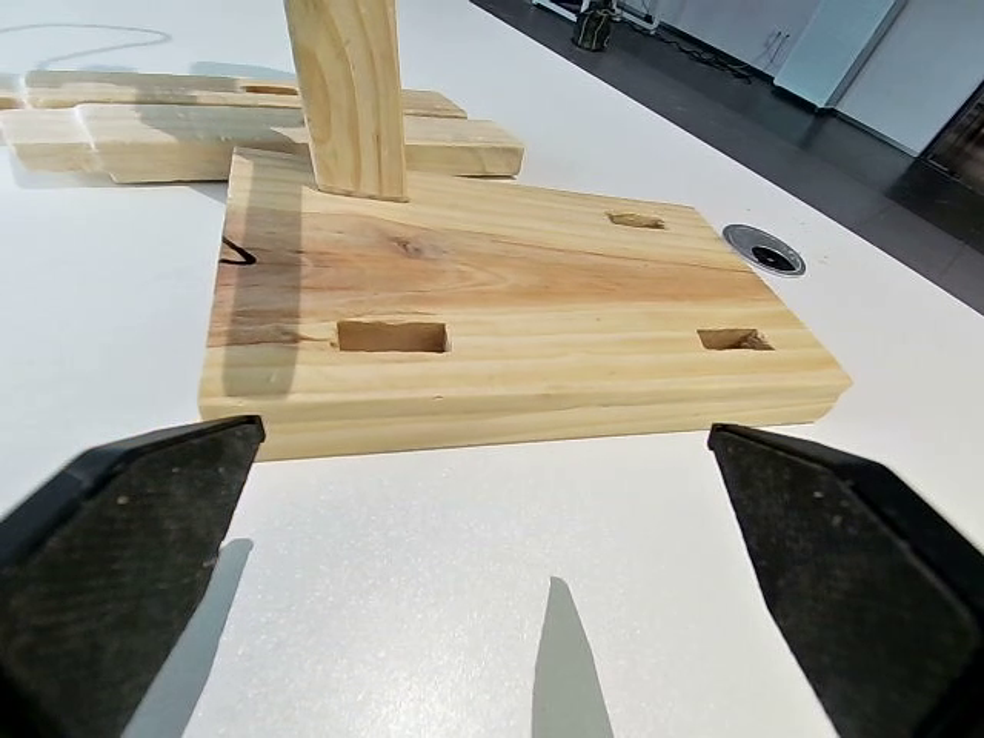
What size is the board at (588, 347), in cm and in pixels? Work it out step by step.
Physical size ≈ 23.5 cm
Edge pixels: (214, 299), (849, 381)
Size in the image = sqrt((849 - 214)^2 + (381 - 299)^2) = 640 px
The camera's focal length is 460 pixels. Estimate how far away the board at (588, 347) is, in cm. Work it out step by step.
Distance from the camera = focal length * physical size / size in the image = 460 * 23.5 / 640 = 16.9 cm
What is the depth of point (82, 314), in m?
0.148
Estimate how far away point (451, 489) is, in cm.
14.2
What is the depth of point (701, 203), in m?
0.342
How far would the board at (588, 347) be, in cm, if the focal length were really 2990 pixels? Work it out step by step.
Distance from the camera = focal length * physical size / size in the image = 2990 * 23.5 / 640 = 109.8 cm
